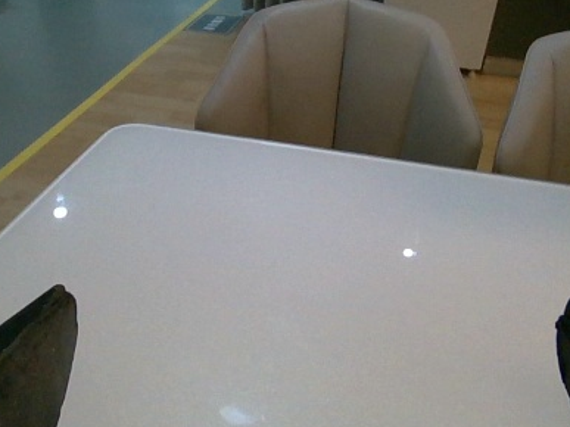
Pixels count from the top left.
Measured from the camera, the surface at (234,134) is 90.7 centimetres away.
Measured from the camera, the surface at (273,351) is 53.4 centimetres away.
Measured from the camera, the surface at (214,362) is 51.7 centimetres away.
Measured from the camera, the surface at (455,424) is 47.8 centimetres away.
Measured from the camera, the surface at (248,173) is 81.7 centimetres away.
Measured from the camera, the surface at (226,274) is 62.1 centimetres away.
